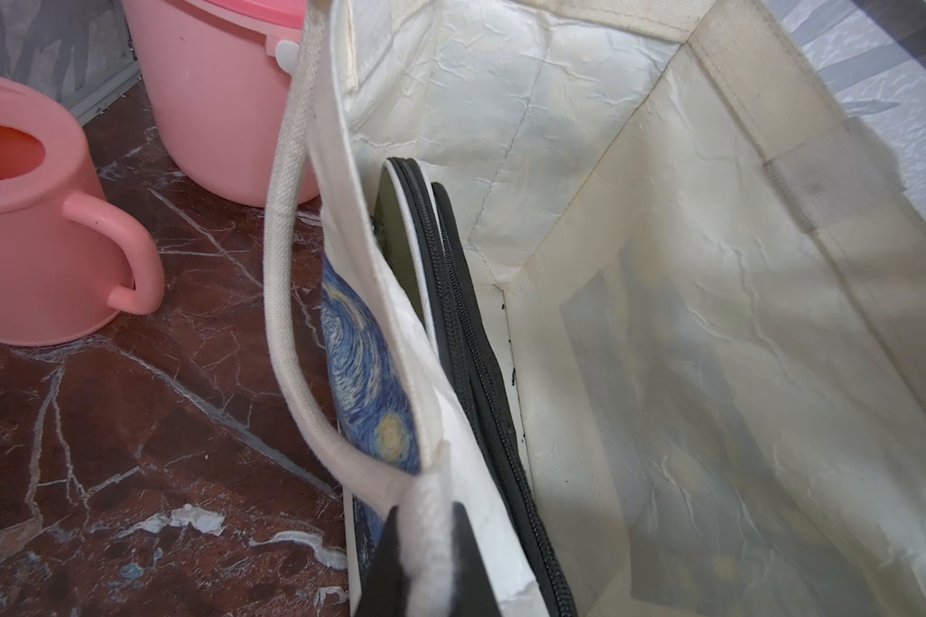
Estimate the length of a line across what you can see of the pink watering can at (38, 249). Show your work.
Physical size ≈ 14.4 cm
Opposite edges: (38, 93), (38, 345)
Size in the image = 345 − 93 = 252 px
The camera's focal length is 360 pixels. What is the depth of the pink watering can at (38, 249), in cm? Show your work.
Distance = focal length × physical size ÷ size in the image = 360 × 14.4 ÷ 252 = 20.6 cm
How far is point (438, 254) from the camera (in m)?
0.15
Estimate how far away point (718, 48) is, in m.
0.18
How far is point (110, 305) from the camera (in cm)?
25.4
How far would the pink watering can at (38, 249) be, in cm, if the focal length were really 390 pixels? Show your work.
Distance = focal length × physical size ÷ size in the image = 390 × 14.4 ÷ 252 = 22.3 cm
